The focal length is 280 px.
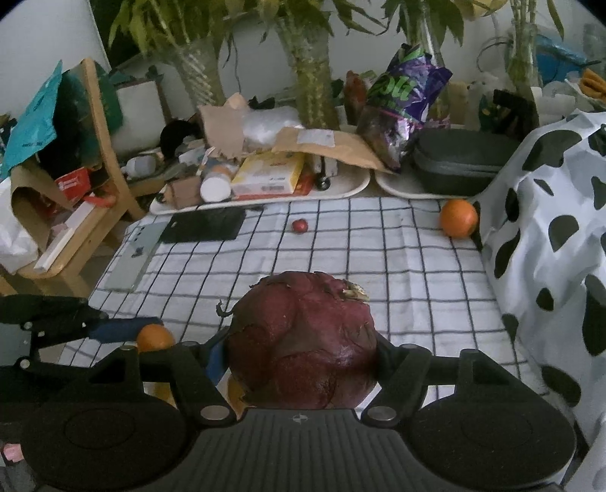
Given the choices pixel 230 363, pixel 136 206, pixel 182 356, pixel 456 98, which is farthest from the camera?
pixel 136 206

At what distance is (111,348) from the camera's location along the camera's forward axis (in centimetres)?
31.0

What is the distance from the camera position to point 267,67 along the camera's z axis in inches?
33.20

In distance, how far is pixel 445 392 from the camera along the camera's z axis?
0.678 ft

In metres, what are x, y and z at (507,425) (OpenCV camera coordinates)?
(0.045, 0.035, 0.041)

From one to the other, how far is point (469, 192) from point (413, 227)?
0.342 feet

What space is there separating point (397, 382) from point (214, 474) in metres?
0.052

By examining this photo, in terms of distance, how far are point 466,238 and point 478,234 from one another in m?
0.020

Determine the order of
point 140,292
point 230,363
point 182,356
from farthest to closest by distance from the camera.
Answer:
point 140,292 → point 230,363 → point 182,356

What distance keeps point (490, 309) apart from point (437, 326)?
0.226ft

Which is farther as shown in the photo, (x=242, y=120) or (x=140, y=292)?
(x=242, y=120)

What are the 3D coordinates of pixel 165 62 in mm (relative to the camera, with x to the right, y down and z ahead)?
(-288, -435, 447)

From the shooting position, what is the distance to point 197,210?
46.4 cm

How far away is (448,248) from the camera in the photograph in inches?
12.77

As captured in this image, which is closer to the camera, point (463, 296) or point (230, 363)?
point (230, 363)

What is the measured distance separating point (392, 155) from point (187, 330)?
38.5cm

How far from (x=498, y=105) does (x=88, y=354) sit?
78.4 cm

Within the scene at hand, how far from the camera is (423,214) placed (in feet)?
1.224

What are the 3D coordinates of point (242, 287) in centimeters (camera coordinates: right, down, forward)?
(-6.9, 2.8, 34.6)

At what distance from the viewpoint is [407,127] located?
385mm

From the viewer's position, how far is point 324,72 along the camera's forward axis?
42.5 cm

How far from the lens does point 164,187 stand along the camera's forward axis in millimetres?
558

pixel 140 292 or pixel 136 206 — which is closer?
pixel 140 292
